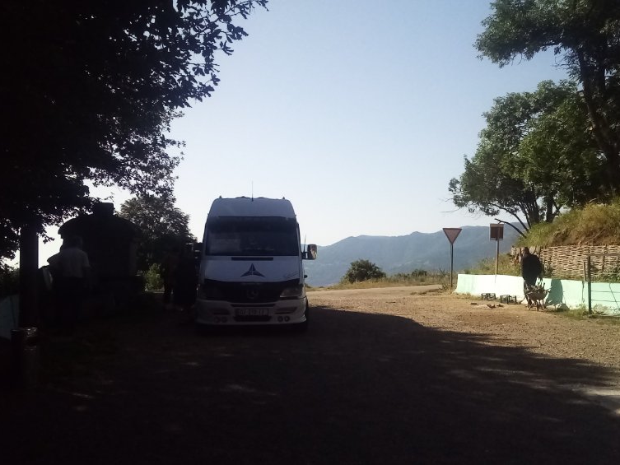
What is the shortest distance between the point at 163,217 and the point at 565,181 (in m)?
22.4

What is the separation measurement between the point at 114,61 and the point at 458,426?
545cm

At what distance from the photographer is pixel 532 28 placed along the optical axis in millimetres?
26905

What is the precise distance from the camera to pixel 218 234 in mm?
14300

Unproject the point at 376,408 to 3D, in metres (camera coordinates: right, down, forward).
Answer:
(0.67, 1.76, 7.15)

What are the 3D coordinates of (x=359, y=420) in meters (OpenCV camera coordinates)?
(0.46, 1.75, 6.65)

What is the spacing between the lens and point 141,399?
25.0 feet

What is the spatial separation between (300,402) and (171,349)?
4.72 m

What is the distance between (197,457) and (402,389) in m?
3.24

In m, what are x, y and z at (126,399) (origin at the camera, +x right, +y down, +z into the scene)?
(-1.95, 1.77, 7.62)

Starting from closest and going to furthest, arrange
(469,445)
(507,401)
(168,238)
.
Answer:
1. (469,445)
2. (507,401)
3. (168,238)

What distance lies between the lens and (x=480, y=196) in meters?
44.9

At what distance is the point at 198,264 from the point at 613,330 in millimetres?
8433

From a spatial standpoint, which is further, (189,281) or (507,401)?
(189,281)

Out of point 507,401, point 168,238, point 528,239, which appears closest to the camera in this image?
point 507,401

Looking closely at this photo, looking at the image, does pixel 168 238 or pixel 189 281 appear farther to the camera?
pixel 168 238

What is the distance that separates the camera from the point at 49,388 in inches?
324

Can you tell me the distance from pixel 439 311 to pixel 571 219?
6.89 meters

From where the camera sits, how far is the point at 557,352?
36.9 ft

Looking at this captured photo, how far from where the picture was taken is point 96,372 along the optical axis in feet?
30.7

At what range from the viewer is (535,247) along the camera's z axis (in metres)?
24.5

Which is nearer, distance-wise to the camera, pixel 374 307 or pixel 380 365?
pixel 380 365

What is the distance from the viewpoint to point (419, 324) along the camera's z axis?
15836 millimetres
